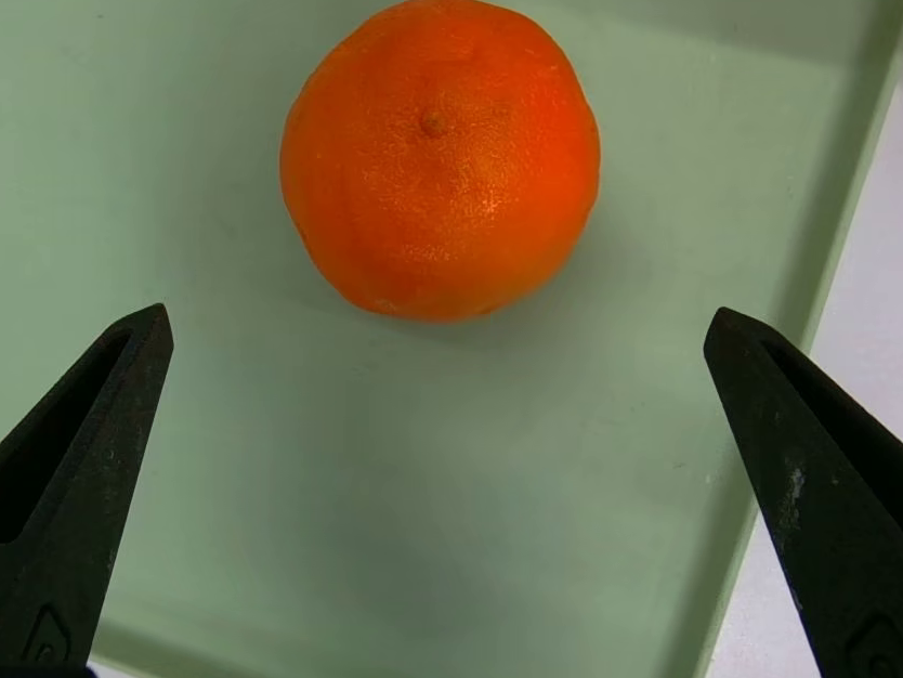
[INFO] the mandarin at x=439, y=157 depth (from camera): 5.4 inches.
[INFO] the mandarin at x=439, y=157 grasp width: 2.6 inches.
